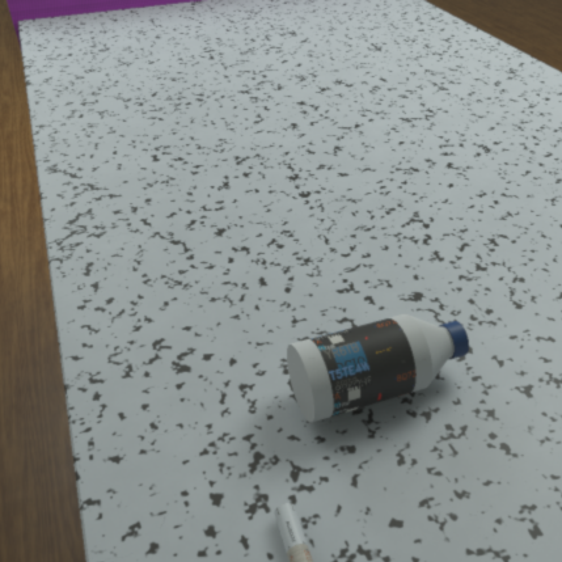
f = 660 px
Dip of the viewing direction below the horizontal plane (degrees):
37
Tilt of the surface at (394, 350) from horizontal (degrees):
35
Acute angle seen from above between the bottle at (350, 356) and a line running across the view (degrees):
19
